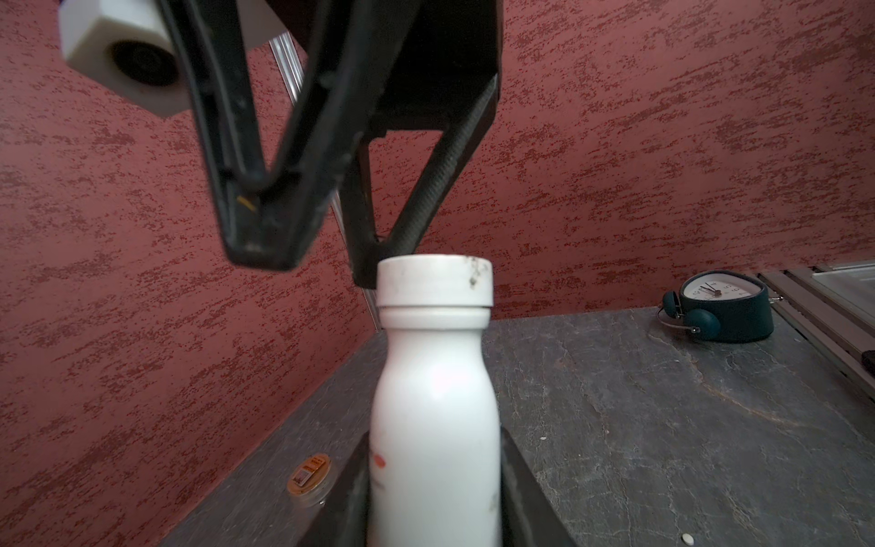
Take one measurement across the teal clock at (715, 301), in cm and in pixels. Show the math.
Actual span ≈ 9.6 cm
Opposite edges: (715, 270), (715, 342)
Span in pixels = 342 - 270 = 72 px
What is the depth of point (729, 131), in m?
0.443
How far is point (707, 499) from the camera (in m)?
0.242
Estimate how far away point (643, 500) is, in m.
0.255
